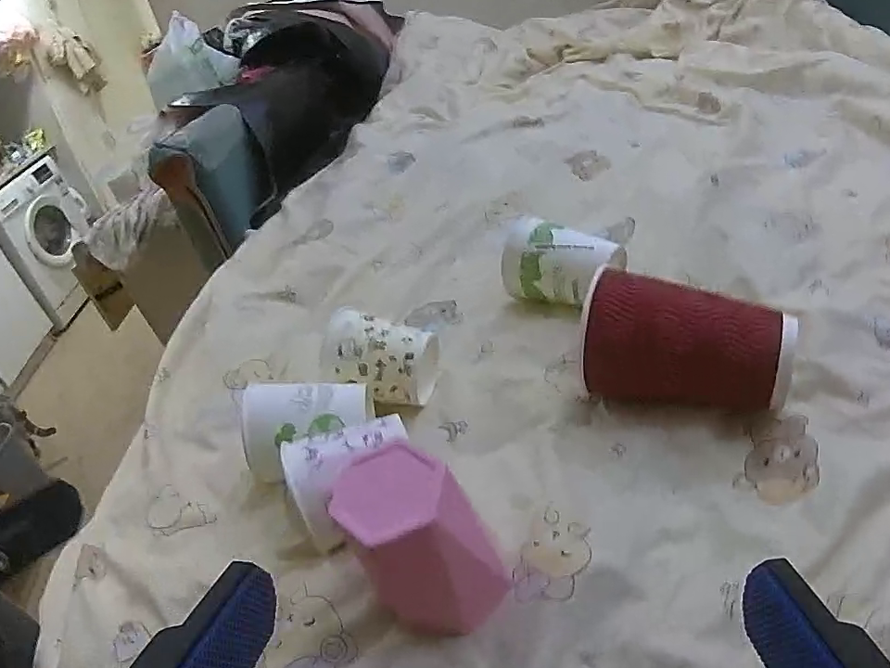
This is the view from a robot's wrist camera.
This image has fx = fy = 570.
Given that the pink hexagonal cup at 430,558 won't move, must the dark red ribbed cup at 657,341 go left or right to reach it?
Left

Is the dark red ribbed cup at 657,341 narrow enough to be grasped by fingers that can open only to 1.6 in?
Nope

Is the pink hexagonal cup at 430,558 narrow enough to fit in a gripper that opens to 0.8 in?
Nope

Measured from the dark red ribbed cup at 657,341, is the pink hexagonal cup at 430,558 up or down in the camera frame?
Down

